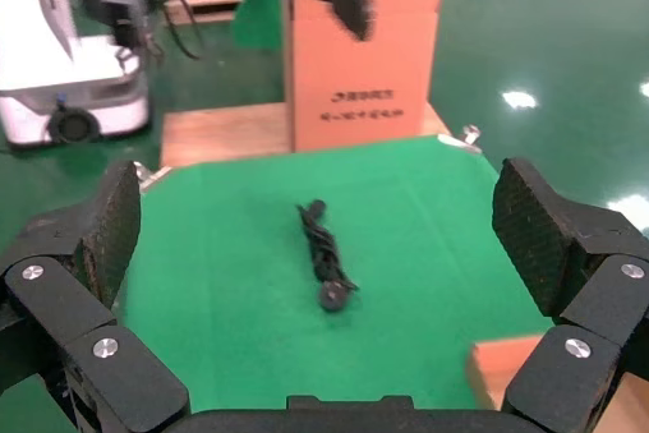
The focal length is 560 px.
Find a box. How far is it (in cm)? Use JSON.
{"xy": [358, 82], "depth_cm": 89.6}
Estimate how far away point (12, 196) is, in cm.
93.2
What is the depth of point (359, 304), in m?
0.663
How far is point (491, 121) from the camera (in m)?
1.027
